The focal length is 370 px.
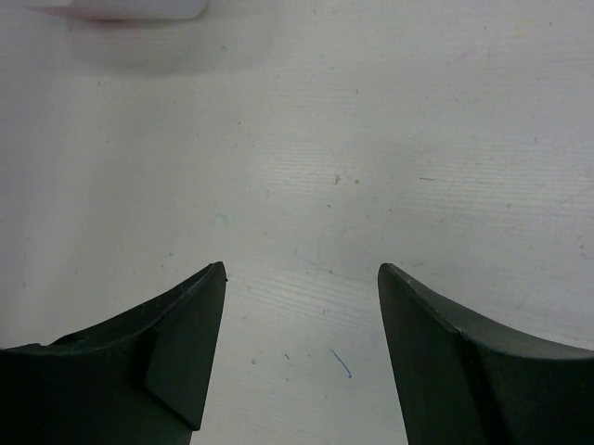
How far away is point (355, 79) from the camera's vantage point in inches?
10.45

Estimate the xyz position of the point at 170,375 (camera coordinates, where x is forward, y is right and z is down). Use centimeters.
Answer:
(9.0, -3.3, 3.6)

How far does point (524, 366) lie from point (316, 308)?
228 millimetres

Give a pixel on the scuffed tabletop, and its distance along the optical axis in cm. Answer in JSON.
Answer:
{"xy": [371, 139], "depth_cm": 26.0}

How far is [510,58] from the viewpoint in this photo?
0.224 m

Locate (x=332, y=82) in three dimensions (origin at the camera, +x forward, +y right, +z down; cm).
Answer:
(27.3, 2.1, -10.9)

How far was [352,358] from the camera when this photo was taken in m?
0.263

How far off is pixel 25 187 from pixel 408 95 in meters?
0.444

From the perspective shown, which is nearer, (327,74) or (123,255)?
(327,74)

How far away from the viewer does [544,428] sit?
0.053m

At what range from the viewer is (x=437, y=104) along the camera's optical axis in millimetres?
242

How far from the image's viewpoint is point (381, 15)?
0.258 meters

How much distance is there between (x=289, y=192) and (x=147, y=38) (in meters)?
0.221

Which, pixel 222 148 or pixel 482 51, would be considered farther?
pixel 222 148

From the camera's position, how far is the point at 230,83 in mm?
310

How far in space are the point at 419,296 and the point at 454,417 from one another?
1.46 inches

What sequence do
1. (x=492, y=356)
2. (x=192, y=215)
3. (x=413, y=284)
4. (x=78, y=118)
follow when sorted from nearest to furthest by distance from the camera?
(x=492, y=356), (x=413, y=284), (x=192, y=215), (x=78, y=118)

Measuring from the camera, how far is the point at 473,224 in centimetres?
23.2
